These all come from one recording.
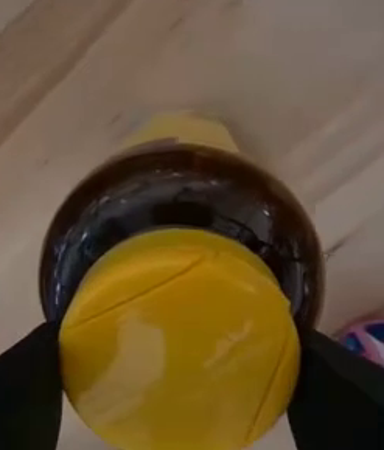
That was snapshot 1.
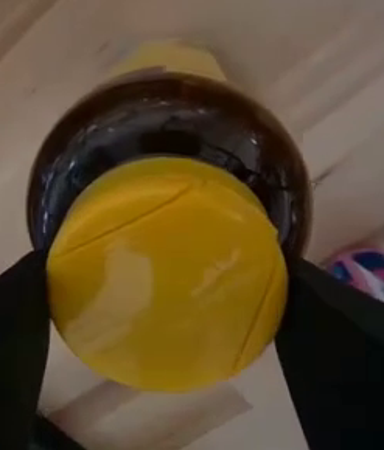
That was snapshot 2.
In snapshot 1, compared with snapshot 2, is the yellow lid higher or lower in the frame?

lower

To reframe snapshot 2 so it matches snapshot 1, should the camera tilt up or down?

up

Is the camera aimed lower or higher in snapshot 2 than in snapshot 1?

lower

